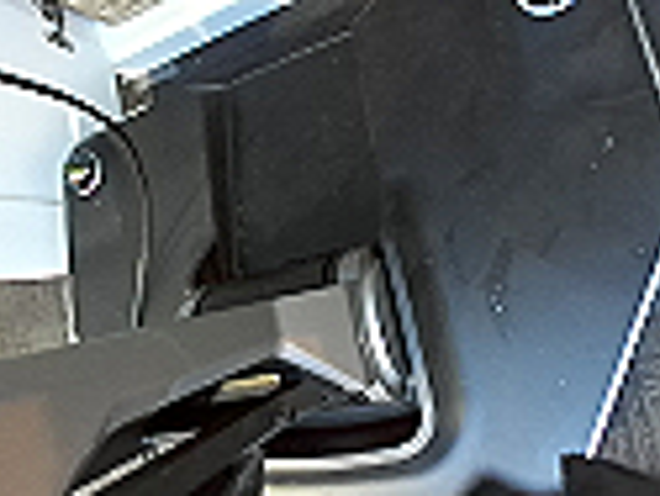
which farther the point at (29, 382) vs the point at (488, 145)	point at (488, 145)
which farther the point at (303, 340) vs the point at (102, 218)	point at (102, 218)
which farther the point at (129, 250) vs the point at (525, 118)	point at (129, 250)
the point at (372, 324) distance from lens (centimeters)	34.1
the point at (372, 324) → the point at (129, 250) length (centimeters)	34.8
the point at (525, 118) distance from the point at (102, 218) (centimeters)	49.1
